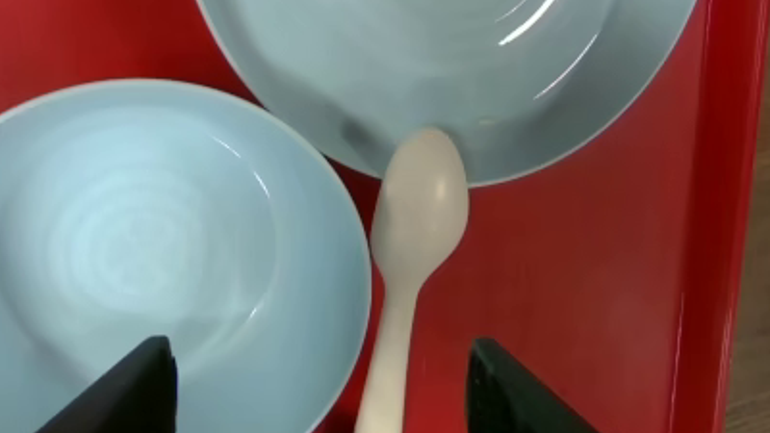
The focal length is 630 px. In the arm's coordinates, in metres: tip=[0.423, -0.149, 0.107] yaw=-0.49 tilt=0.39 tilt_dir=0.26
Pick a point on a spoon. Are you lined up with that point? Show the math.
Spoon: pixel (422, 201)
Where the gripper would land: (220, 186)
Offset right in the image ≈ 0.057 m
Offset up in the image ≈ -0.001 m
Image right, in the arm's axes = (cos(yaw), sin(yaw)) = (cos(-0.49), sin(-0.49)) = (0.882, -0.471)
Image up, in the arm's axes = (-sin(yaw), cos(yaw)) = (0.471, 0.882)
Move = offset right × image right + offset up × image up = 0.057 × (0.882, -0.471) + (-0.001) × (0.471, 0.882) = (0.050, -0.028) m
Goal = tip + move = (0.423, -0.149) + (0.050, -0.028) = (0.473, -0.177) m
Length of the move = √(0.050² + (-0.028)²) = 0.057 m
Lined up (within 0.02 m)? 0.057 ≥ 0.02, so no
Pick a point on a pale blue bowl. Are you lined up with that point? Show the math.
Pale blue bowl: pixel (135, 214)
Where the gripper would land: (220, 186)
Offset right in the image ≈ -0.028 m
Offset up in the image ≈ -0.008 m
Image right, in the arm's axes = (cos(yaw), sin(yaw)) = (cos(-0.49), sin(-0.49)) = (0.882, -0.471)
Image up, in the arm's axes = (-sin(yaw), cos(yaw)) = (0.471, 0.882)
Move = offset right × image right + offset up × image up = -0.028 × (0.882, -0.471) + (-0.008) × (0.471, 0.882) = (-0.028, 0.006) m
Goal = tip + move = (0.423, -0.149) + (-0.028, 0.006) = (0.395, -0.143) m
Length of the move = √((-0.028)² + 0.006²) = 0.029 m
Lined up (within 0.02 m)? 0.029 ≥ 0.02, so no
